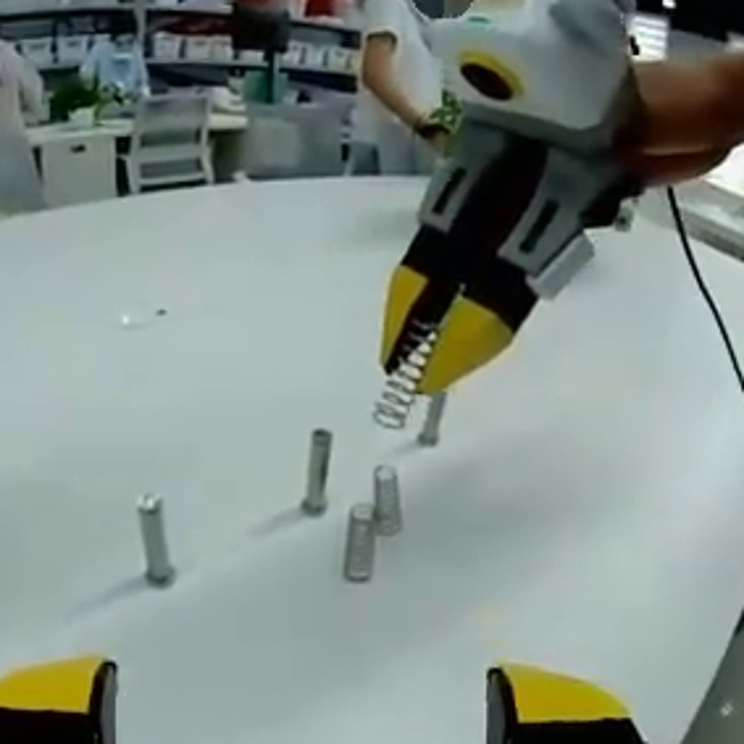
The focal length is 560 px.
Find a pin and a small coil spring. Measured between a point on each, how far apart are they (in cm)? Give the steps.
Pin: pixel (153, 534), depth ≈ 26.3 cm
Small coil spring: pixel (416, 353), depth ≈ 25.1 cm
Offset across the image ≈ 15.3 cm
Depth offset = 26.3 − 25.1 = 1.2 cm
Distance = √(offset across the image² + depth offset²) = √(15.3² + 1.2²) = 15.3 cm
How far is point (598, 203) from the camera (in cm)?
19.1
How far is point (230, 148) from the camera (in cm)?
300.7
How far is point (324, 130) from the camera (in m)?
3.178
